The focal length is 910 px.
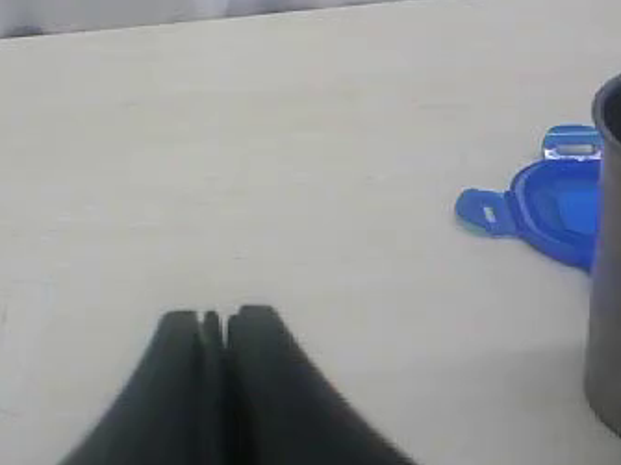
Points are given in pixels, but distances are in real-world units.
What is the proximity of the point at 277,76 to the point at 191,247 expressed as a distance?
0.188 m

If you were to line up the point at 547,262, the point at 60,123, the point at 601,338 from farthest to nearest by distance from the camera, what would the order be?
the point at 60,123
the point at 547,262
the point at 601,338

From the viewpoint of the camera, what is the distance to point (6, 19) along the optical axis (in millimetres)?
639

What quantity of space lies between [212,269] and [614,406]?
0.595 ft

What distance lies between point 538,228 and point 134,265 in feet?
0.635

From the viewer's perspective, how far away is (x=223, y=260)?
44.0 cm

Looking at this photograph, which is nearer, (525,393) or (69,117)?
(525,393)

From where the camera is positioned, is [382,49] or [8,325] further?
[382,49]

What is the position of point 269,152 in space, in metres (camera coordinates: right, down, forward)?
(-0.023, -0.045, 0.519)

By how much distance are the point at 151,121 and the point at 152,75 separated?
0.064 m

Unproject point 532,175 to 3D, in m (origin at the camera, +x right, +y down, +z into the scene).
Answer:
(0.113, -0.030, 0.484)

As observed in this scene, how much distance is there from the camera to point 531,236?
447 millimetres

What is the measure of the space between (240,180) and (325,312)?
0.381ft

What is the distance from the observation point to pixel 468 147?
521mm

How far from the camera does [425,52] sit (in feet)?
2.024

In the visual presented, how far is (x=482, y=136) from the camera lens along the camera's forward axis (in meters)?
0.529

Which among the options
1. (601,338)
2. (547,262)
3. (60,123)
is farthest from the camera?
(60,123)

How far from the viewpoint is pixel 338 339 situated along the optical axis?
39.6cm

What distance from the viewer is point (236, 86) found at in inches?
23.11

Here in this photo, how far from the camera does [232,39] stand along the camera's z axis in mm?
646

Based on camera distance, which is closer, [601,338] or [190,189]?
[601,338]

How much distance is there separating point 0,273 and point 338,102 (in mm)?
236

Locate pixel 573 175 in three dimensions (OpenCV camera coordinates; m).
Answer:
(0.135, -0.030, 0.489)
